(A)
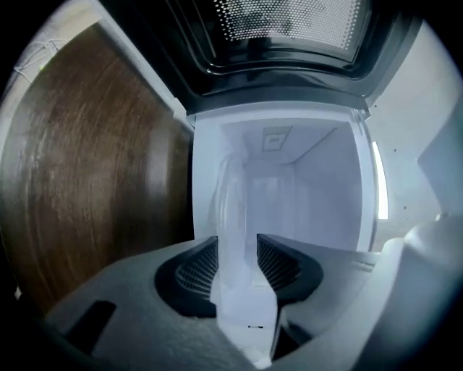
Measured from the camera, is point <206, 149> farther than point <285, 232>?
no
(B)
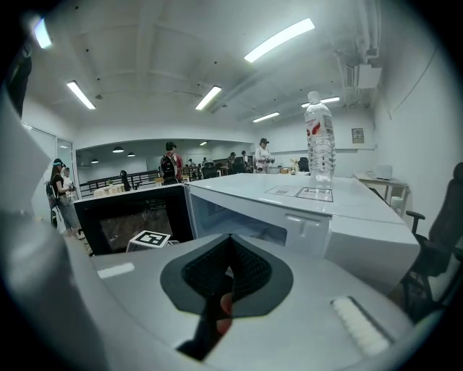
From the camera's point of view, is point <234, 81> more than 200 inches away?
no
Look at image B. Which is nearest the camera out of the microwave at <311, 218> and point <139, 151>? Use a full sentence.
Measured from the camera, the closer of the microwave at <311, 218> and point <139, 151> is the microwave at <311, 218>.
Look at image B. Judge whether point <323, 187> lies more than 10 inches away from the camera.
no
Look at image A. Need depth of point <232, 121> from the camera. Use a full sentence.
Judging by eye, point <232, 121> is 4.3 inches from the camera.
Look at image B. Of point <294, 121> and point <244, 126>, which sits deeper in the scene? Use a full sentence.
Looking at point <294, 121> and point <244, 126>, the one further back is point <244, 126>.
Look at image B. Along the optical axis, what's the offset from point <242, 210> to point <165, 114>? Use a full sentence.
From the camera, point <165, 114> is more distant than point <242, 210> by 126.7 inches.
